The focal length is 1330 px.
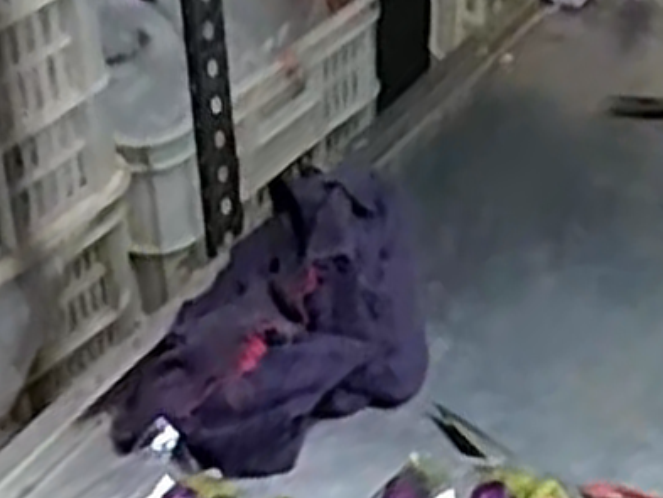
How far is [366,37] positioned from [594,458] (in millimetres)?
834

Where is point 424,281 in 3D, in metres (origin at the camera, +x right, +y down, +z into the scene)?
(0.062, 0.021, 0.892)

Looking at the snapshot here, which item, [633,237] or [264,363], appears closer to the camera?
[264,363]

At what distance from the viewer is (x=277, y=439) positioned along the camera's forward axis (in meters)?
0.767

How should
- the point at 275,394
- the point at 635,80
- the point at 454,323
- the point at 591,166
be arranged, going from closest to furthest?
the point at 275,394, the point at 454,323, the point at 591,166, the point at 635,80

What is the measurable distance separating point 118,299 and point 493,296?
467 millimetres

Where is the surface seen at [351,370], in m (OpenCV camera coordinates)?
(0.012, 0.073, 0.796)

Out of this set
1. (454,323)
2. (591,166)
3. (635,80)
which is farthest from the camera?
(635,80)

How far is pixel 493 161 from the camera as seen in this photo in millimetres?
1046

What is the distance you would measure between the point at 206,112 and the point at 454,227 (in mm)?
200

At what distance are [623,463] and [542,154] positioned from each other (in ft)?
1.150

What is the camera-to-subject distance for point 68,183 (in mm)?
1131

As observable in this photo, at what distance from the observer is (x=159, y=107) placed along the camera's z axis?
1.512m

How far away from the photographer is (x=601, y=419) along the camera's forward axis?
2.593ft

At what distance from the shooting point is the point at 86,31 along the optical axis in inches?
42.84

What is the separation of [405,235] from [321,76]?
0.613 meters

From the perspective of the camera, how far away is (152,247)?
1.327m

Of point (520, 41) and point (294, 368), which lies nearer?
point (294, 368)

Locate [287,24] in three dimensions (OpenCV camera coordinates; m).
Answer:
(-0.049, -0.252, 1.507)

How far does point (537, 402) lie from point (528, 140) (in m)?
0.317

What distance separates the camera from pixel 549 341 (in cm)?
85.3

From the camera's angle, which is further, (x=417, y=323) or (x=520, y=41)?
(x=520, y=41)

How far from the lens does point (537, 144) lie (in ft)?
3.474
